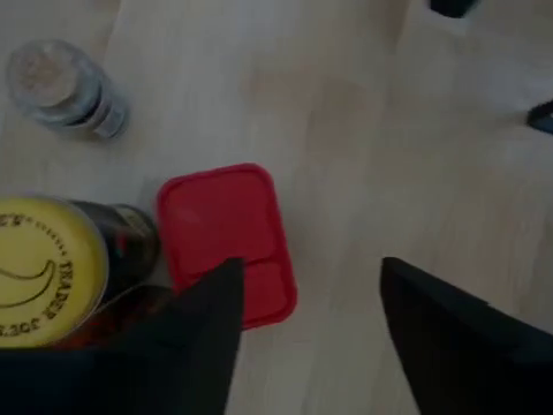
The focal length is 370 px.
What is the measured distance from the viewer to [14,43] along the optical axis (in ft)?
0.719

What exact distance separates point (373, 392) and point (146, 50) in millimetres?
256

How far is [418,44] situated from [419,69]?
17 mm

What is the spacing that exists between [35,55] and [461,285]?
26.8cm

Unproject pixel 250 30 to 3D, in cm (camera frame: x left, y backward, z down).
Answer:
(1.6, -23.4, -11.1)

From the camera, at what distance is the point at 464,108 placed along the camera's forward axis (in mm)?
247

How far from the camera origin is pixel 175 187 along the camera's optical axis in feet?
0.476

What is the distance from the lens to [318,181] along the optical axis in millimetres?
235

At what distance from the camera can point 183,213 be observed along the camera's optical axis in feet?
0.477

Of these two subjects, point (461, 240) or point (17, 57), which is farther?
point (461, 240)

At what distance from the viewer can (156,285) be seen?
0.217 metres

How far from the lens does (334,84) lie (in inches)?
9.38

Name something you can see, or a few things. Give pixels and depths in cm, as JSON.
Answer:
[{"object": "red-lidded tin", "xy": [226, 240], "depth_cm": 14.7}, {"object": "yellow-lidded jar", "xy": [19, 269], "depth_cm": 11.3}]

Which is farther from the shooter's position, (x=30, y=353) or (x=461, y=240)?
(x=461, y=240)

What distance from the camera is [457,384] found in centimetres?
6.8

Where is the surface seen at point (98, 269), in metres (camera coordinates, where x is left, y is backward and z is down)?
(0.057, -0.120, 0.020)

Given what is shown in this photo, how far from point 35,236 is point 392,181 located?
7.75 inches

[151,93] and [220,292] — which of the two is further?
[151,93]
